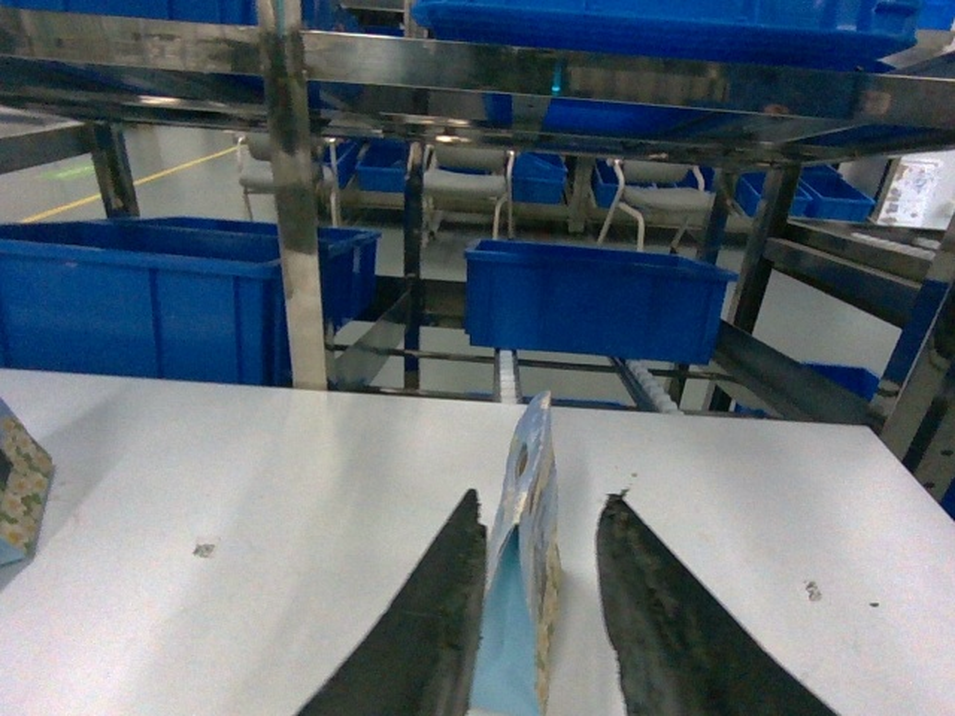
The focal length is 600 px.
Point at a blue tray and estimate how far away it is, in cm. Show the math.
Position in the image: (539, 297)
Opposite edges: (466, 291), (720, 311)
Apparent size = √((720 - 466)² + (311 - 291)²) = 255 px
Actual size ≈ 44.9 cm
Distance from the camera = focal length × actual size / apparent size = 600 × 44.9 / 255 = 105.6 cm
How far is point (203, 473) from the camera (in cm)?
52.9
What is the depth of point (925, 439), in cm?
71.7
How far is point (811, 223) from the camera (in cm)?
115.9
